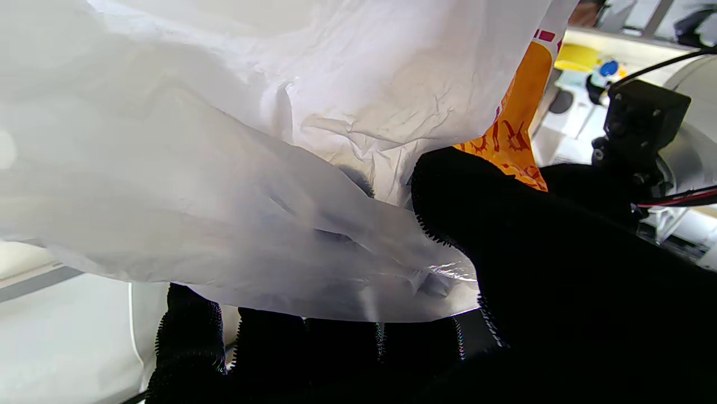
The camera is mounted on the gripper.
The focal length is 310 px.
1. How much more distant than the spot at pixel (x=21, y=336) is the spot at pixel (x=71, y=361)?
Around 112 mm, I think.
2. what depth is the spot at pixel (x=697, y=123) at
Roughly 222 mm.
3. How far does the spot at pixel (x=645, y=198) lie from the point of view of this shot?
Depth: 236 mm.
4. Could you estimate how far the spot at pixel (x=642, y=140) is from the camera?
The depth is 218 mm.
